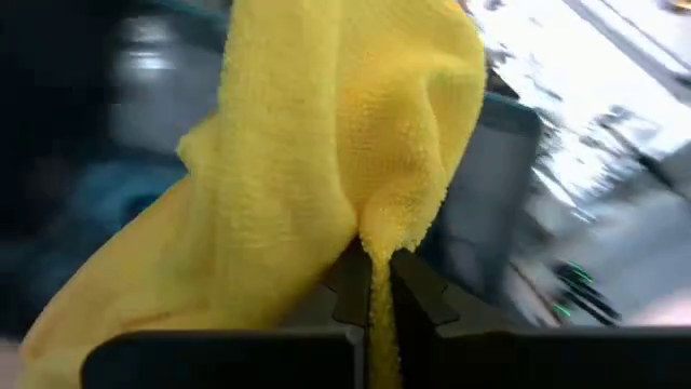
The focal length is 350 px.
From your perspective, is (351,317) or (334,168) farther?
(334,168)

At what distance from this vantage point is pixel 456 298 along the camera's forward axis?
6.7 cm

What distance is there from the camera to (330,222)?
0.10 metres

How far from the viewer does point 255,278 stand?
0.306 ft

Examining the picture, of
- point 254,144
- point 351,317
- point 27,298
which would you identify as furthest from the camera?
point 27,298

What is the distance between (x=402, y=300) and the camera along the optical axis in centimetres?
7.7

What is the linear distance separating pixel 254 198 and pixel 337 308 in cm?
3.9

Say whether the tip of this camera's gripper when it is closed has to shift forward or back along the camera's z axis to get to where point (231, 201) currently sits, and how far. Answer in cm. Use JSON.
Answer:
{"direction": "back", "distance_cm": 2.2}

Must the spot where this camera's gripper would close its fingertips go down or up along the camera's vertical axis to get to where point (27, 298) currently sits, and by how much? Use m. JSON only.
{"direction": "down", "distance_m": 0.044}

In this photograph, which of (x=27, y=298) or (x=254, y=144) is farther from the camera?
(x=27, y=298)

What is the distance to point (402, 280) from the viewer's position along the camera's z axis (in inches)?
3.04

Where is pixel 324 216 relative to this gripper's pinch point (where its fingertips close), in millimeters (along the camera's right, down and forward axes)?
(-16, -13, -14)

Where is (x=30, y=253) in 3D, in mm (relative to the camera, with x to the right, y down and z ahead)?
(-206, 37, 227)

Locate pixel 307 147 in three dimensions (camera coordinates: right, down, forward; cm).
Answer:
(-1.0, -1.3, 9.3)

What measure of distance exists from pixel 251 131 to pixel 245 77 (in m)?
0.01

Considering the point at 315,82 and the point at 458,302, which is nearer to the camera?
the point at 458,302

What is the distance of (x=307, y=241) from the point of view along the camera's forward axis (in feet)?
0.31

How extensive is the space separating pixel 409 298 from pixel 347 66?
0.07m

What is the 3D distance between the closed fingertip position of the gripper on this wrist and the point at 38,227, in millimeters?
259

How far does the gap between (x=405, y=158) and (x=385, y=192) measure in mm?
11

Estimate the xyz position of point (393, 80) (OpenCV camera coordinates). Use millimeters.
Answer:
(14, -34, 103)

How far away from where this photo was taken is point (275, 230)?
0.09m

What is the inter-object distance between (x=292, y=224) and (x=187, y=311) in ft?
0.13

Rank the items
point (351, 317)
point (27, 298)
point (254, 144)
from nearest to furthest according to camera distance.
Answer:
point (351, 317) → point (254, 144) → point (27, 298)

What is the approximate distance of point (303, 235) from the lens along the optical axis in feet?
0.31

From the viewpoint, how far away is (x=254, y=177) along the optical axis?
8.8 cm

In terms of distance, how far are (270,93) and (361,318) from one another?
0.06 m
